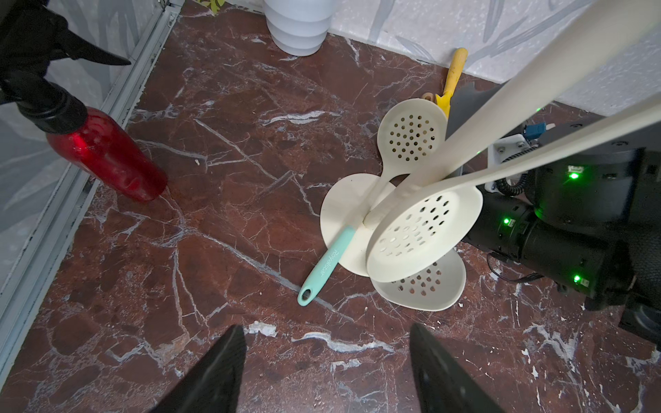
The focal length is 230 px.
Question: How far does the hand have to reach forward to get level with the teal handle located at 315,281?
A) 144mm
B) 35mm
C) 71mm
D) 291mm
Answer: A

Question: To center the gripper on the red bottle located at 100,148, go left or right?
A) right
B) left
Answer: B

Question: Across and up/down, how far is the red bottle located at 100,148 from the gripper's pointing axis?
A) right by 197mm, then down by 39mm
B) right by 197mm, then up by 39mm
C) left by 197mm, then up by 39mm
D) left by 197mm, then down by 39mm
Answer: C

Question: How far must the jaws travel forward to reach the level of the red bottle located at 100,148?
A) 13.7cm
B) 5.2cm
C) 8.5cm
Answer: A

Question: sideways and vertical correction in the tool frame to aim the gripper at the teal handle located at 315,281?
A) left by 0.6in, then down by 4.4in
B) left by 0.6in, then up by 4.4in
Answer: A

